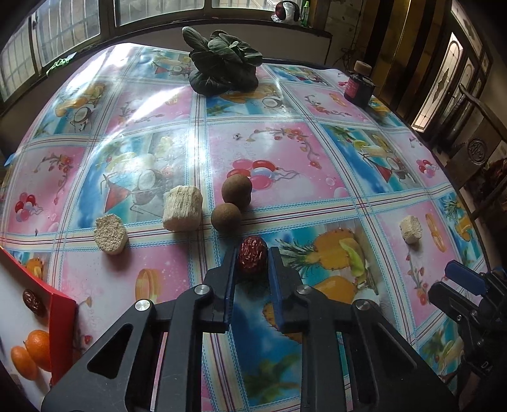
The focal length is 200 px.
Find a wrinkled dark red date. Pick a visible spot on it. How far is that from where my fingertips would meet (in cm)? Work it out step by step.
Where the fingertips would meet: pixel (250, 258), depth ≈ 13.1 cm
Wrinkled dark red date: pixel (252, 258), depth ≈ 11.6 cm
Forward = object depth − fingertip depth = 11.6 − 13.1 = -1.5 cm
Right of the fingertips ≈ 0.1 cm
Down from the fingertips ≈ -0.4 cm
Total distance = √(forward² + right² + down²) = √((-1.5)² + 0.1² + (-0.4)²) = 1.6 cm
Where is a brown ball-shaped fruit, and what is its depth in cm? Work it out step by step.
Pixel: (226, 216)
Opposite edges: (211, 217), (241, 217)
Apparent span = 241 − 211 = 30 px
Real span ≈ 2.0 cm
Depth = focal length × real span ÷ apparent span = 200 × 2.0 ÷ 30 = 13.3 cm
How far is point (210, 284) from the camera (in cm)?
8.5
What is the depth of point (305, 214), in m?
0.16
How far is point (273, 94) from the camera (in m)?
0.28
